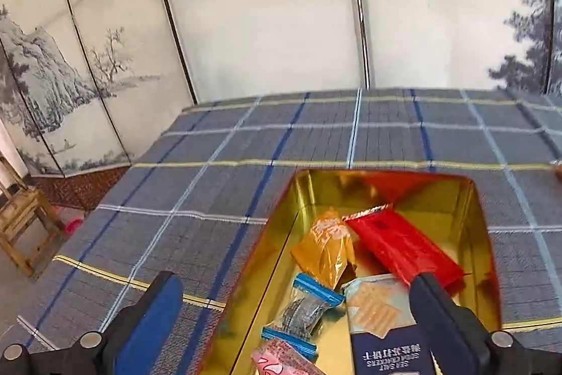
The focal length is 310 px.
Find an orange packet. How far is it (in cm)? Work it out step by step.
Location: (324, 251)
Opposite edges: (308, 273), (347, 227)
Size in the image = √((347 − 308)² + (273 − 227)²) = 60 px
Actual size ≈ 5.1 cm
Depth = focal length × actual size ÷ size in the image = 310 × 5.1 ÷ 60 = 26.4 cm
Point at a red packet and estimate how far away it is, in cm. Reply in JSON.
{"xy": [394, 242], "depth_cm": 24.4}
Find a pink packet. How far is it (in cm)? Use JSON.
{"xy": [282, 367], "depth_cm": 16.9}
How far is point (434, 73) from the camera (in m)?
0.675
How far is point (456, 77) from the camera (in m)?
0.664
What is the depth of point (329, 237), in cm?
24.9
